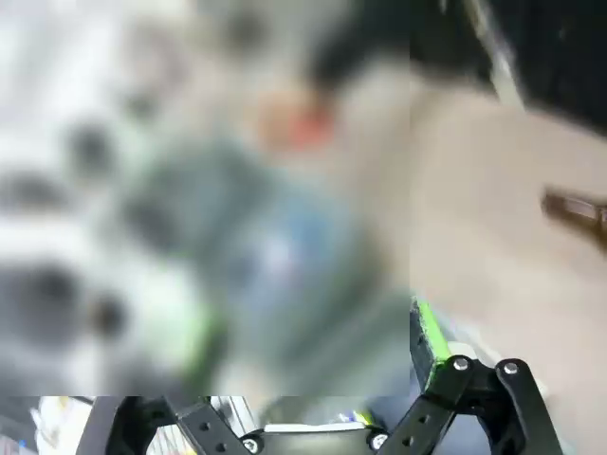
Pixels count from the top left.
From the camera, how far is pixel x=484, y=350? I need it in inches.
12.6 inches
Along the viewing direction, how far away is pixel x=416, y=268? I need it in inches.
17.2 inches
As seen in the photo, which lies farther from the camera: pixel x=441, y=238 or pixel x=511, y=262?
pixel x=441, y=238
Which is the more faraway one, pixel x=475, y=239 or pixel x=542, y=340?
pixel x=475, y=239
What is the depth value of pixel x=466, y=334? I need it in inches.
13.6 inches
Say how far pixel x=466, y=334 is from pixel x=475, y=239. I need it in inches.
4.9 inches
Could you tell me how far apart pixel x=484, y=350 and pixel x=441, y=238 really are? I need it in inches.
6.6 inches
